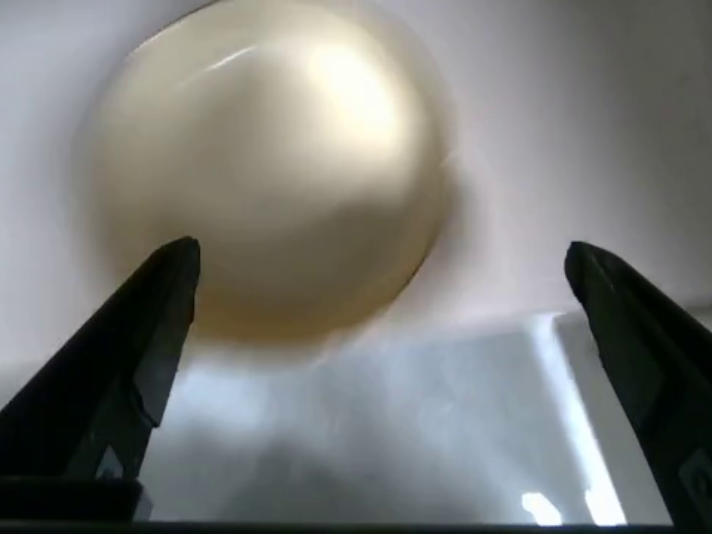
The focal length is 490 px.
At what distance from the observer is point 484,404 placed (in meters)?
0.549

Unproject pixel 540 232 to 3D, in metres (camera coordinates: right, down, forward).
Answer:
(0.075, -0.014, 0.198)

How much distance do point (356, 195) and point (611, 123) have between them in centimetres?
11.0

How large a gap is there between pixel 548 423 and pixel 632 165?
0.415 metres

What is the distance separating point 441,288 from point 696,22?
0.152 m

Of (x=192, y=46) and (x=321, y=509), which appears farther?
(x=321, y=509)

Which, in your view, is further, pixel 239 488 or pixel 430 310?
pixel 239 488

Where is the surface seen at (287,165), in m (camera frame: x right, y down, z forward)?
(-0.032, -0.047, 0.226)

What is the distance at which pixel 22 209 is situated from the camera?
247mm

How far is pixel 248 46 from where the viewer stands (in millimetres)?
229

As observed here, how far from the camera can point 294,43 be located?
223 millimetres

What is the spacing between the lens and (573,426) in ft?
1.747

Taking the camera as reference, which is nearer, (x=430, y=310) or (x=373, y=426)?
(x=430, y=310)

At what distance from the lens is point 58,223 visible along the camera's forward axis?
242 millimetres

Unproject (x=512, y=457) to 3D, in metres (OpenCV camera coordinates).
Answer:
(0.174, 0.213, 0.542)

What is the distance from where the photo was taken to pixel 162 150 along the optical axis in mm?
238

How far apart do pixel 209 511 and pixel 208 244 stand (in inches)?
20.37

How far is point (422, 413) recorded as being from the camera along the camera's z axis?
56.3cm

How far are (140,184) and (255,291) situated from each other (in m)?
0.081

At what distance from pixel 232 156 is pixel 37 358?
13.4cm

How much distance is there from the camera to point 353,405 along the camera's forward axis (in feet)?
1.906
